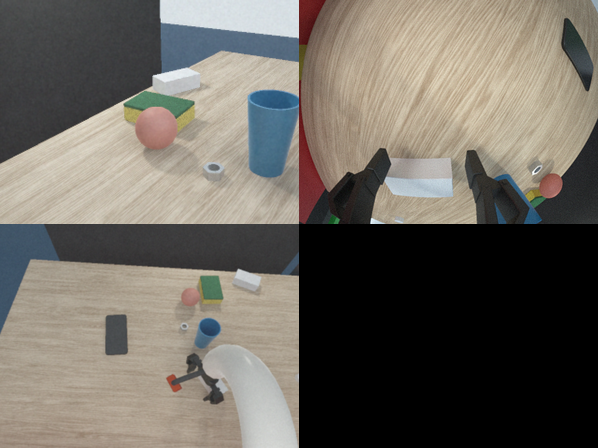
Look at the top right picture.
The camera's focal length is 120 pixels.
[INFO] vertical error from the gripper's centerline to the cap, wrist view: down 297 mm
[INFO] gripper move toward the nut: right 186 mm, down 64 mm and forward 14 mm
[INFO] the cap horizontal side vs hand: left
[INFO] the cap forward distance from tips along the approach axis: 10 mm
